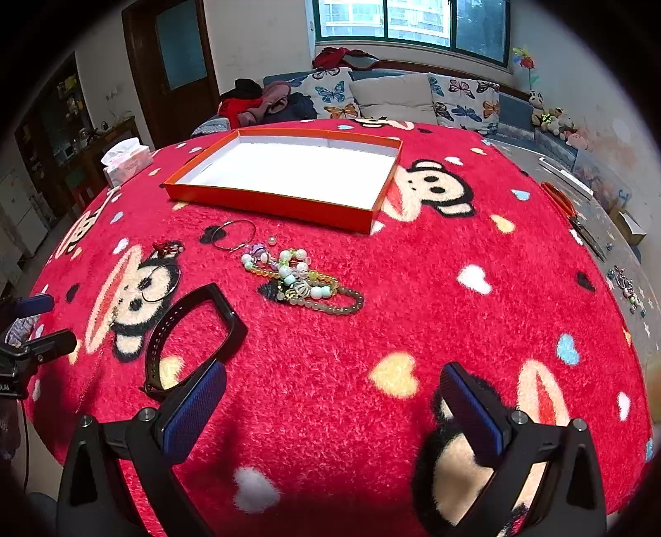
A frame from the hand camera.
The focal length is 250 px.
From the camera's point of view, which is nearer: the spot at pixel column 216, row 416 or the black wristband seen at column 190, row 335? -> The spot at pixel column 216, row 416
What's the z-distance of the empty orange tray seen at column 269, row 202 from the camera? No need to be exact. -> About 25 centimetres
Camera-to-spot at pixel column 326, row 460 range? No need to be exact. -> About 12 centimetres
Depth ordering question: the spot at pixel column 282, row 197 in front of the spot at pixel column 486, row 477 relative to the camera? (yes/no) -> No
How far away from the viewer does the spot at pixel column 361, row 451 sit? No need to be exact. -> About 12 centimetres
